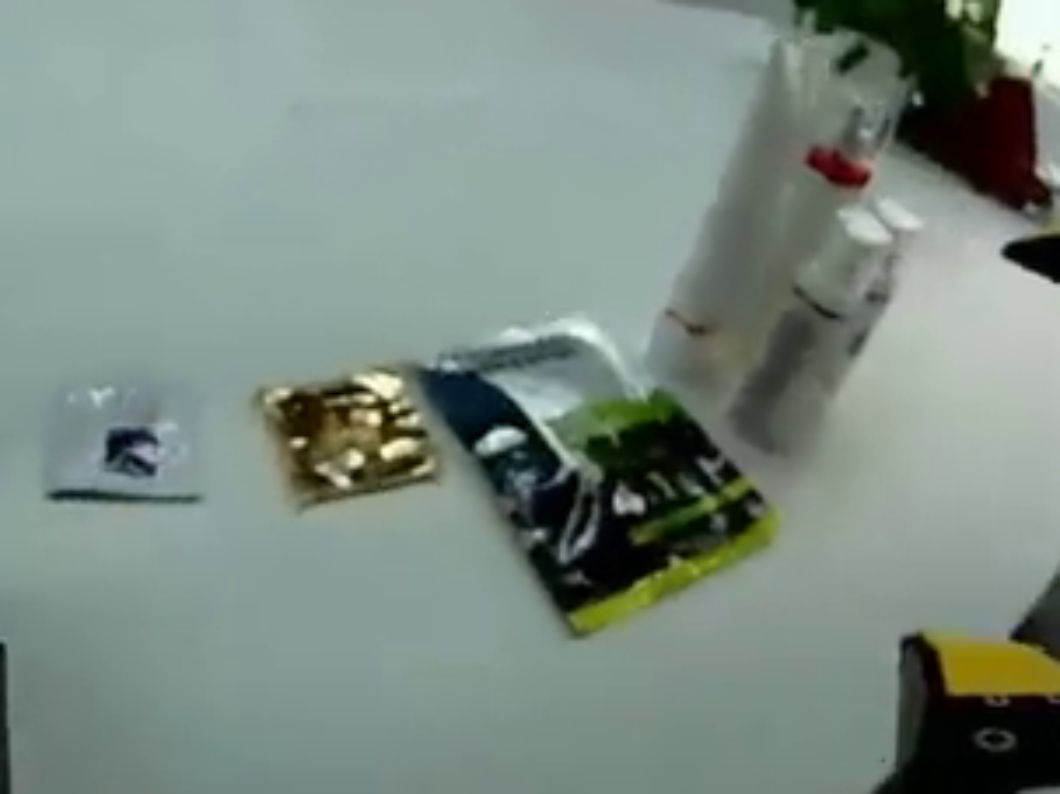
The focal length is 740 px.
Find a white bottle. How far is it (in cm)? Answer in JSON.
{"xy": [781, 400], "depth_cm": 33.6}
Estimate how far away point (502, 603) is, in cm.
25.6
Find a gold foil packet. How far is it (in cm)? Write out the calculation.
Position in the image: (355, 435)
Edge pixels: (280, 449), (424, 420)
Apparent size = √((424 − 280)² + (449 − 420)²) = 147 px
Real size ≈ 6.4 cm
Distance from the camera = focal length × real size ÷ apparent size = 740 × 6.4 ÷ 147 = 32.2 cm
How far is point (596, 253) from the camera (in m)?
0.473
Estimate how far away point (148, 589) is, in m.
0.229
